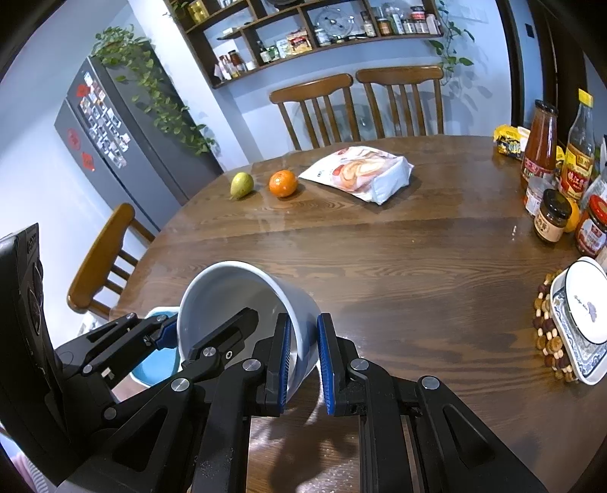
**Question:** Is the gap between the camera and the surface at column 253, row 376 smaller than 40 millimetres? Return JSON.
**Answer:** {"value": false}

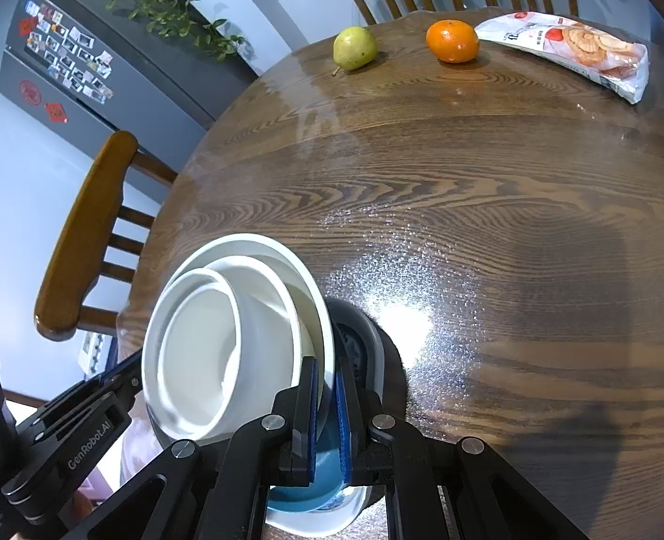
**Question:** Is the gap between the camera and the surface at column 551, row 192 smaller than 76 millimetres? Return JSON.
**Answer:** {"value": false}

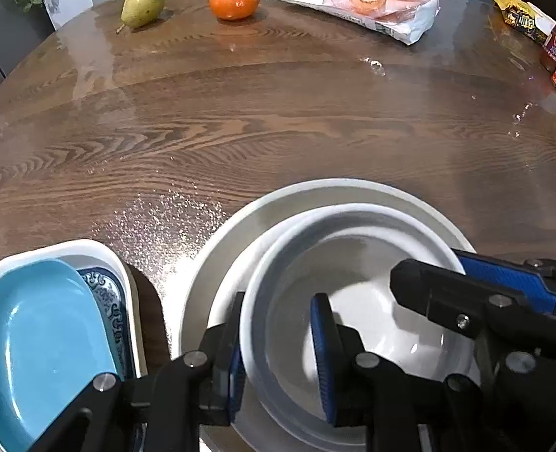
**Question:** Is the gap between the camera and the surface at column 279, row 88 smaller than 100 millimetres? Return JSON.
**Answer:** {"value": false}

